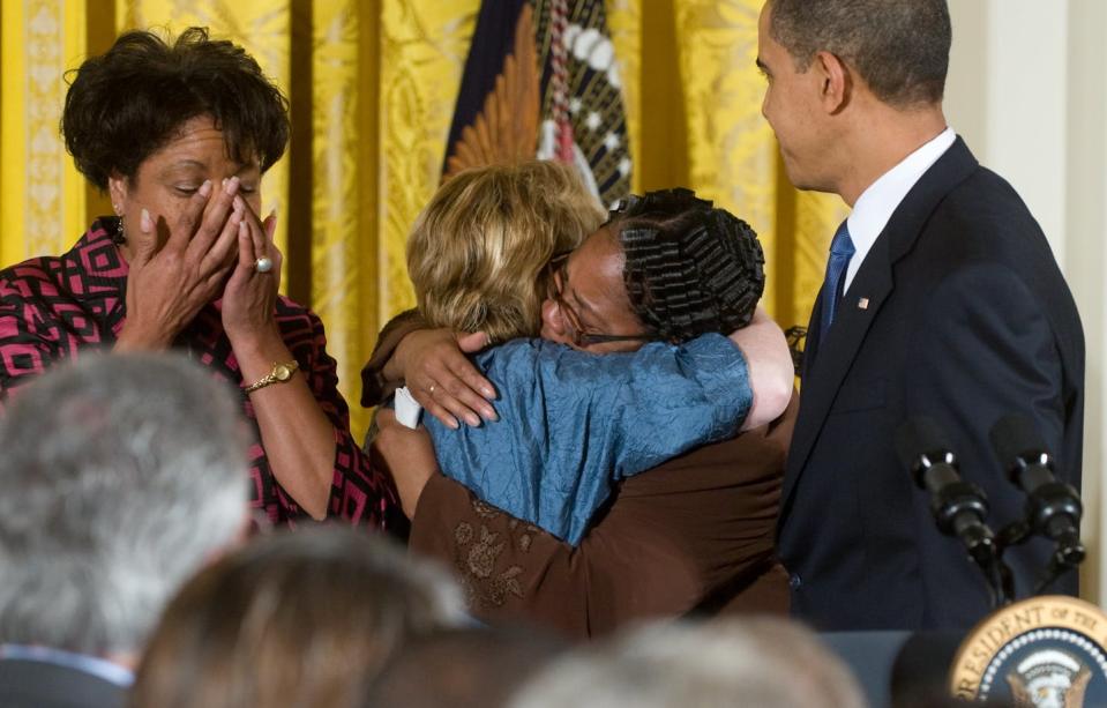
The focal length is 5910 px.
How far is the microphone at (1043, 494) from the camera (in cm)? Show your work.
Edge pixels: (1022, 420), (1061, 570)
Actual size parallel to the image plane ≈ 15.5 cm
Size in the image = sqrt((1061 - 1022)^2 + (570 - 420)^2) = 155 px
Distance from the camera = focal length * actual size / size in the image = 5910 * 15.5 / 155 = 591.0 cm
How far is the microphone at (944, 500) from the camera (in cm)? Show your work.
Edge pixels: (914, 420), (986, 562)
Actual size parallel to the image plane ≈ 15.9 cm
Size in the image = sqrt((986 - 914)^2 + (562 - 420)^2) = 159 px
Distance from the camera = focal length * actual size / size in the image = 5910 * 15.9 / 159 = 591.0 cm
